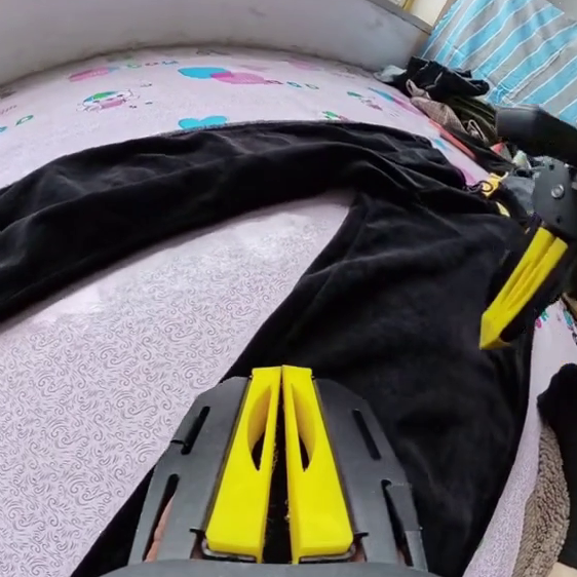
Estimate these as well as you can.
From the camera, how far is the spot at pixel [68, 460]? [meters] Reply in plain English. The camera is separated from the spot at pixel [68, 460] by 0.113 meters.
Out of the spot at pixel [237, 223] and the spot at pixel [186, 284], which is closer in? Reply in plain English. Between the spot at pixel [237, 223] and the spot at pixel [186, 284], the one more in the foreground is the spot at pixel [186, 284].
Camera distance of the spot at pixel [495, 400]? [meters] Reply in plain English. In this image, the depth of the spot at pixel [495, 400] is roughly 0.220 meters.
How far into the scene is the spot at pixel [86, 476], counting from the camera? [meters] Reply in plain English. The spot at pixel [86, 476] is at a depth of 0.111 meters.
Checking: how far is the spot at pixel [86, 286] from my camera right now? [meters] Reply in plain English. The spot at pixel [86, 286] sits 0.186 meters from the camera.
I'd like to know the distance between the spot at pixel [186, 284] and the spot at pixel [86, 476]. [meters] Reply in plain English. The estimated distance from the spot at pixel [86, 476] to the spot at pixel [186, 284] is 0.147 meters.
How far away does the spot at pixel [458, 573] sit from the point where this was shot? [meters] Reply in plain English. Along the camera's viewing axis, the spot at pixel [458, 573] is 0.119 meters out.
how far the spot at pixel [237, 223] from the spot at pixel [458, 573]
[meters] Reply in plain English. Between the spot at pixel [237, 223] and the spot at pixel [458, 573], the distance is 0.347 meters.
